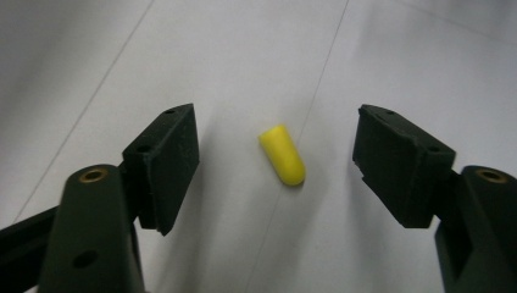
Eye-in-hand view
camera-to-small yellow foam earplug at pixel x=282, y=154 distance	0.10 meters.
